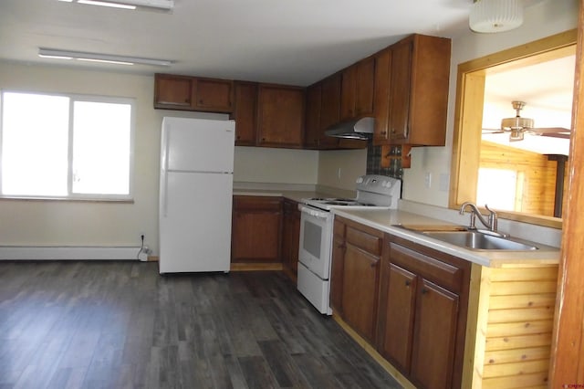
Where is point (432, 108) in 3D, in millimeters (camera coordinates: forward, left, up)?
(3223, -987, 604)

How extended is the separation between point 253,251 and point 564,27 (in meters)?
3.68

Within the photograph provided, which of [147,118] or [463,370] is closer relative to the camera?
[463,370]

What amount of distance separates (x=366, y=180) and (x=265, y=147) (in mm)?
1751

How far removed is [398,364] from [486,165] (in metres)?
4.53

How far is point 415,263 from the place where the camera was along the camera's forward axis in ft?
8.07

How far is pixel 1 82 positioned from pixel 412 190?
453cm

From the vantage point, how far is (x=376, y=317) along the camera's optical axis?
2914 millimetres

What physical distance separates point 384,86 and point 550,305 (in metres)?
2.04

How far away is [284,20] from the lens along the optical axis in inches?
121

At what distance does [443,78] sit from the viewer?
10.6 feet

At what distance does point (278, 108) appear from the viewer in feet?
18.0

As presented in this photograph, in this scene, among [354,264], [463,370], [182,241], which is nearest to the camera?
[463,370]

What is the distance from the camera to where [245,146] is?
5.64 m

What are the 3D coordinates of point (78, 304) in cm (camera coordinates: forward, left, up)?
(376, 174, -90)

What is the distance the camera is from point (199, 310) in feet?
12.3

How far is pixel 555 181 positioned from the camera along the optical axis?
653 centimetres

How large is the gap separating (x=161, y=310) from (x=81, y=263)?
192cm

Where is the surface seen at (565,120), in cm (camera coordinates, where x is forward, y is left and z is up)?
(492, -292, 79)

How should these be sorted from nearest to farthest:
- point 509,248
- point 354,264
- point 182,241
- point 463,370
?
point 463,370 → point 509,248 → point 354,264 → point 182,241

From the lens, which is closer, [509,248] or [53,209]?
[509,248]

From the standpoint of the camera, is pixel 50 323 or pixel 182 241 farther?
pixel 182 241

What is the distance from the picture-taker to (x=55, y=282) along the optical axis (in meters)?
4.34
